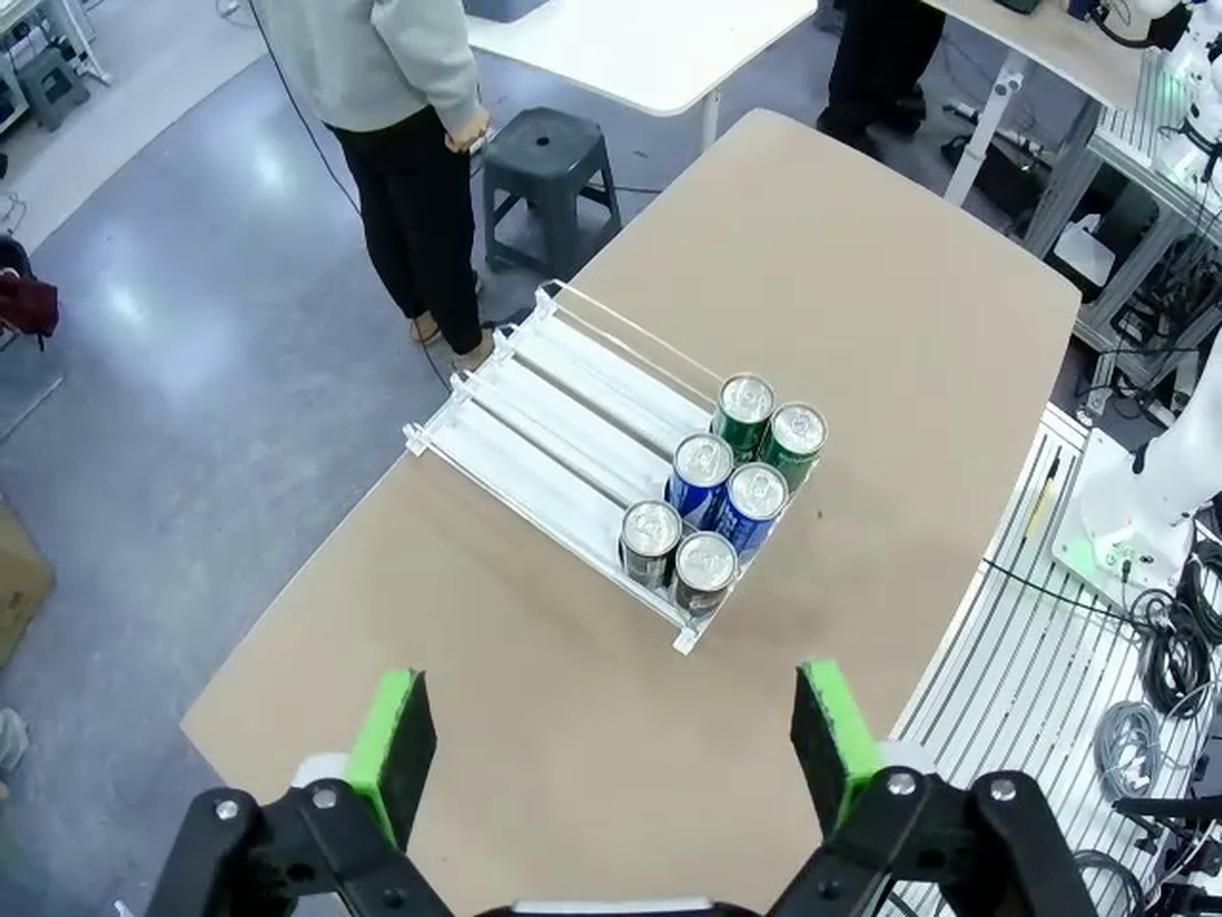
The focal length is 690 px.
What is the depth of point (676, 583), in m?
0.59
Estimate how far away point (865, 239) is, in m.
0.87
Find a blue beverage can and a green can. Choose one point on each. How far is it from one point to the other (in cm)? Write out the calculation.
Blue beverage can: pixel (701, 467), depth ≈ 58.3 cm
Green can: pixel (745, 400), depth ≈ 60.9 cm
Gap across the image ≈ 7.4 cm
Depth gap = 60.9 - 58.3 = 2.6 cm
Distance = √(gap across the image² + depth gap²) = √(7.4² + 2.6²) = 7.8 cm
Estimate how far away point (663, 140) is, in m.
2.23
